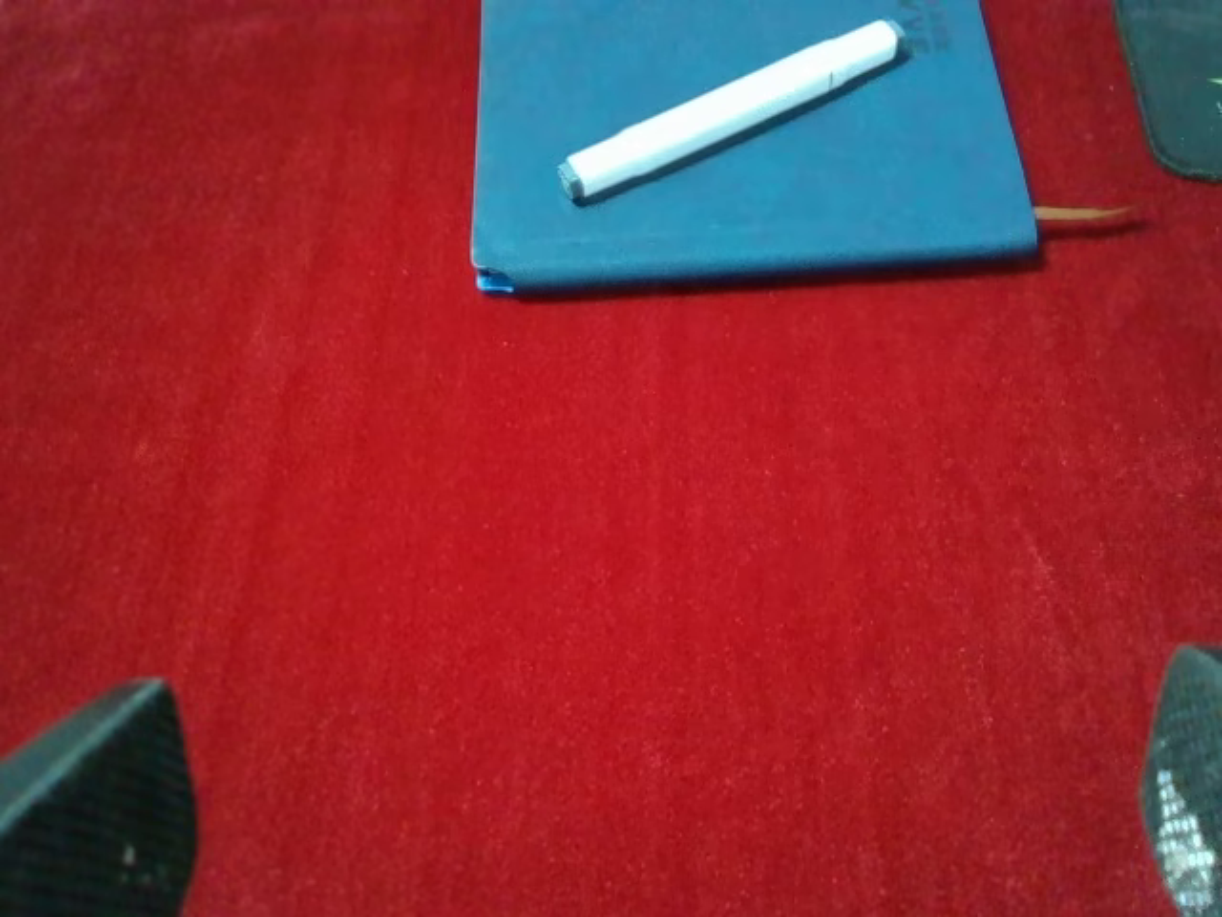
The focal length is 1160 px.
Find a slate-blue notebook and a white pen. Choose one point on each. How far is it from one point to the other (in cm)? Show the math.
Slate-blue notebook: pixel (892, 172), depth ≈ 44.6 cm
White pen: pixel (821, 67), depth ≈ 45.8 cm
Gap in the image plane ≈ 5.0 cm
Depth gap = 45.8 - 44.6 = 1.2 cm
Distance = sqrt(gap in the image plane^2 + depth gap^2) = sqrt(5.0^2 + 1.2^2) = 5.1 cm
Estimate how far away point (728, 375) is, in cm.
42.0
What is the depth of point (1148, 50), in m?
0.486
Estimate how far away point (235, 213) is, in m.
0.479
